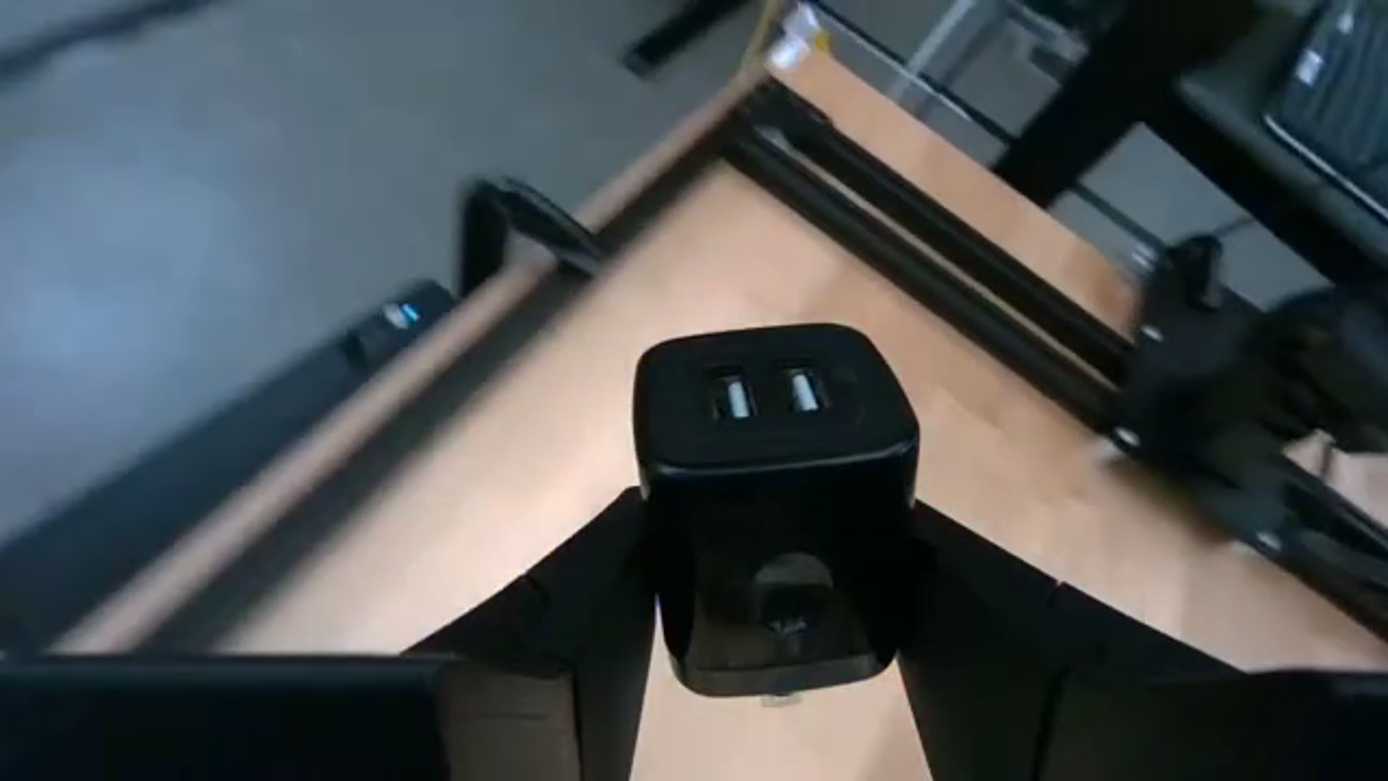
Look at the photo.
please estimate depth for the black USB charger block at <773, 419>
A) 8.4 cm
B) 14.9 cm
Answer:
A) 8.4 cm
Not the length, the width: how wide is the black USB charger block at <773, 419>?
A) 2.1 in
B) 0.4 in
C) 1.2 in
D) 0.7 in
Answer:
C) 1.2 in
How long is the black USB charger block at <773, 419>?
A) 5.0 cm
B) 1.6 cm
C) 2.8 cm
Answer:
A) 5.0 cm
